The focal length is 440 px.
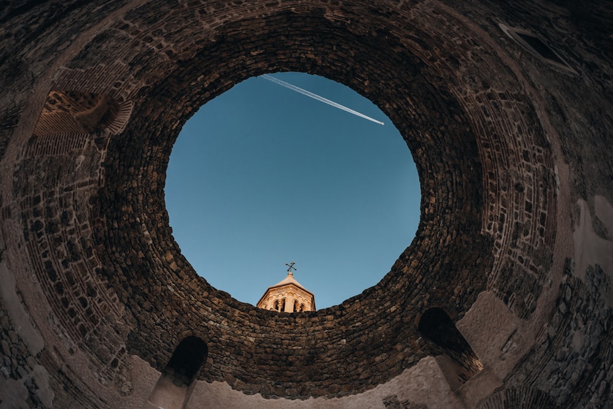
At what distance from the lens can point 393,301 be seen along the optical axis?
823 centimetres

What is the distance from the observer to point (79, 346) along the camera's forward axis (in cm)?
647

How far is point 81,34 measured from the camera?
529 centimetres

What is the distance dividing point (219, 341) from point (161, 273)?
64.5 inches

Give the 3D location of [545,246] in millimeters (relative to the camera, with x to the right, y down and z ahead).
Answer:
(3355, 593, 6129)

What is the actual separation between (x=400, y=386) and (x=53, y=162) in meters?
6.51

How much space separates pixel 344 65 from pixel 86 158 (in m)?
4.65

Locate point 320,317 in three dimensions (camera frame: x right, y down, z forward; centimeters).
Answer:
(28, 223, 864)

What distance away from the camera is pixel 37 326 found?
5.92 meters

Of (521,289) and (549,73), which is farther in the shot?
(521,289)

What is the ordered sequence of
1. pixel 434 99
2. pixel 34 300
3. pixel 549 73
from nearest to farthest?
pixel 549 73 < pixel 34 300 < pixel 434 99

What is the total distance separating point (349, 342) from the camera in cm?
822

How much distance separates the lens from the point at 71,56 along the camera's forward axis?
5488mm

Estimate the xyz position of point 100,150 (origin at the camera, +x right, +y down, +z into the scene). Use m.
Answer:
(-3.38, -0.88, 7.16)

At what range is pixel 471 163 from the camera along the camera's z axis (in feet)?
24.3

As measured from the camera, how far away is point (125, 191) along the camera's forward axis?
25.4 ft

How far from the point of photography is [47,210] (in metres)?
6.55

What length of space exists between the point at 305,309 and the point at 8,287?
50.6 feet

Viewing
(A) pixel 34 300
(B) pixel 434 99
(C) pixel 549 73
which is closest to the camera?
(C) pixel 549 73

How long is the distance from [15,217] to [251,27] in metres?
4.49

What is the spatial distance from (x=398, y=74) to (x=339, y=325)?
15.7 ft

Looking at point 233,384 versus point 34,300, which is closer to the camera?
point 34,300
